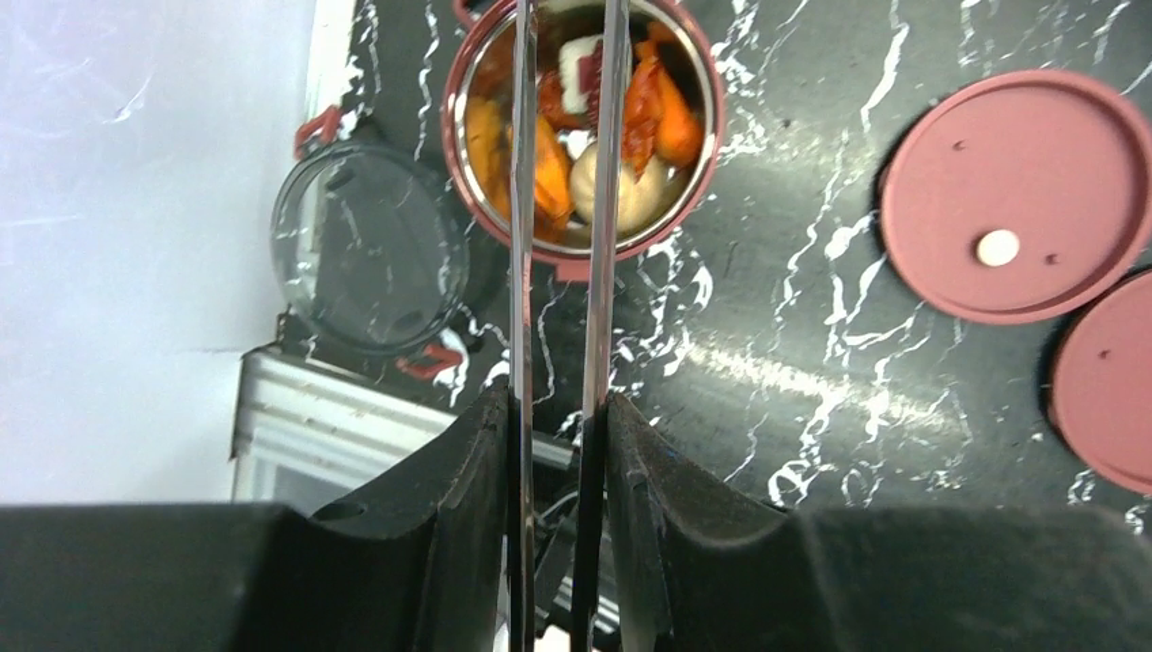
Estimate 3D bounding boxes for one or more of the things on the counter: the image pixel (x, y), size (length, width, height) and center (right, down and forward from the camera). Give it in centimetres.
- glass pot lid: [367, 251]; [14.4, 12.9, 4.0]; [-14.3, -5.1, 41.3] cm

